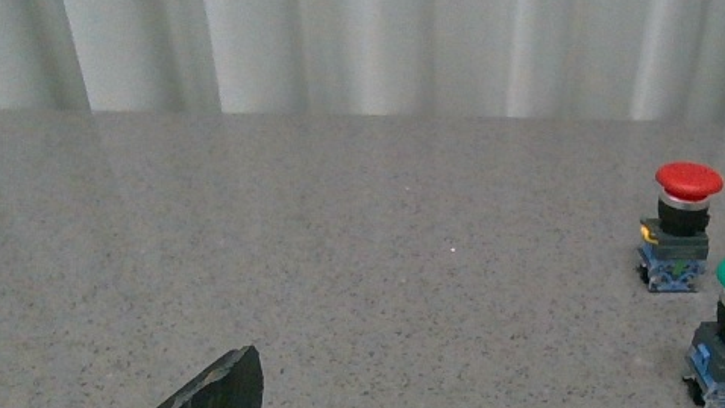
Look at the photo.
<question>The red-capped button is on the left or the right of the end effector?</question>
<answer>The answer is right.</answer>
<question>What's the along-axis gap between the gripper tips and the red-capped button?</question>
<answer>24.9 cm more.</answer>
